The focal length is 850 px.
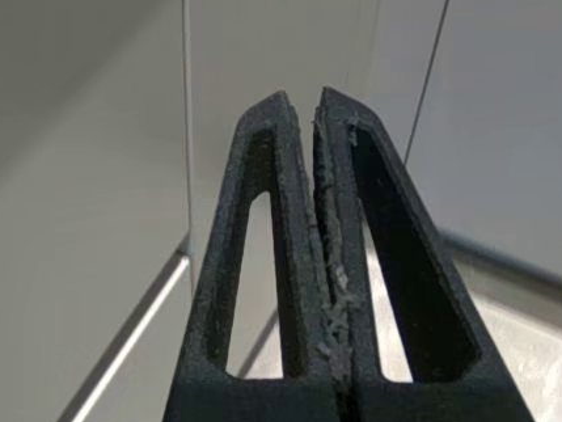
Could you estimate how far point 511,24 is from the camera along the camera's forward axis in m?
0.792

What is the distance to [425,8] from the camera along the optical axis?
2.688 ft

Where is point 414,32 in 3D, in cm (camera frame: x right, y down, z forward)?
(13.0, -17.7, 84.2)

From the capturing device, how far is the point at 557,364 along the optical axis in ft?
3.492

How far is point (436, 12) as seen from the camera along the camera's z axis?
81.7 cm

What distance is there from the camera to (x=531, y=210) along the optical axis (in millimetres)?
962

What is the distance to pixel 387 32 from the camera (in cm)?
85.1

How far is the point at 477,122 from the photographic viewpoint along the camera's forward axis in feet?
2.946

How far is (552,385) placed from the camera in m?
1.048

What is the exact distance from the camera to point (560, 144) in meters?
0.876
